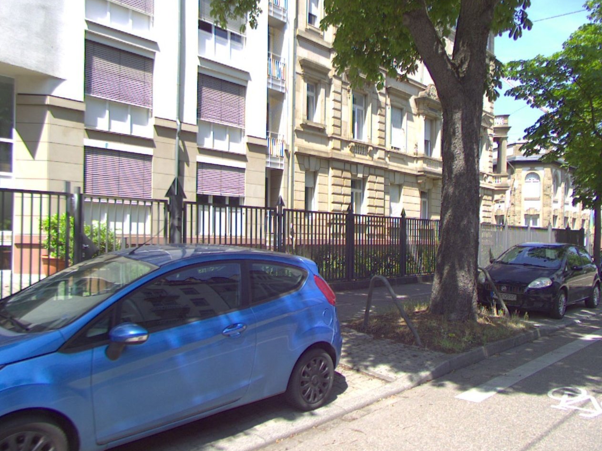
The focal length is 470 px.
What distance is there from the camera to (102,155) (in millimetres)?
13744

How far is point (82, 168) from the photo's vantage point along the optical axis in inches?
524

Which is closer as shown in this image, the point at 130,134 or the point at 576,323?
the point at 576,323

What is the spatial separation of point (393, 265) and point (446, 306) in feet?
23.0

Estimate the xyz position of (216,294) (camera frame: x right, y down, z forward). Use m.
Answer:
(-0.74, 0.58, 4.11)

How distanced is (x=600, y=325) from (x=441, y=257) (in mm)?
3574

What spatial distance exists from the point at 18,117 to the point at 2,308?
11.1 m

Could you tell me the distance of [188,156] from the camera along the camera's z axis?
15.8 metres

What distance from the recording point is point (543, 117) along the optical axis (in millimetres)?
14607

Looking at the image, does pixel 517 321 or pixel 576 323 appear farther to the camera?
pixel 576 323

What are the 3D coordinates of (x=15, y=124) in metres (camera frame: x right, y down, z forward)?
(-7.70, -2.63, 12.52)

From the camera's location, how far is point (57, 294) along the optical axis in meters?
3.93

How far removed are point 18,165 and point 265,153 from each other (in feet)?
28.1

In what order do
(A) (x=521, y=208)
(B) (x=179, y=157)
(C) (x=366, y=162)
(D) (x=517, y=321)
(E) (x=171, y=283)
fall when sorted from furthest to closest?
1. (A) (x=521, y=208)
2. (C) (x=366, y=162)
3. (B) (x=179, y=157)
4. (D) (x=517, y=321)
5. (E) (x=171, y=283)

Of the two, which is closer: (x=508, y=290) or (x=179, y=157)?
(x=508, y=290)

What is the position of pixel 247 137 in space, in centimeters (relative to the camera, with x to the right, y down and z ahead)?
(-200, -312, 1749)

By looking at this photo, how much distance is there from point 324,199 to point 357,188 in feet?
7.97

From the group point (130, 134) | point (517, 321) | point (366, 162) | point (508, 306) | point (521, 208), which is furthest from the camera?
point (521, 208)

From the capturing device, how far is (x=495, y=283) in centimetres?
867

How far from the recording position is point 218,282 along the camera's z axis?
4.07 meters

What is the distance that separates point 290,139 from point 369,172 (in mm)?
5140

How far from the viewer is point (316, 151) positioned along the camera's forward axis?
2008cm

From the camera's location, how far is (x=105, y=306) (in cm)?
451
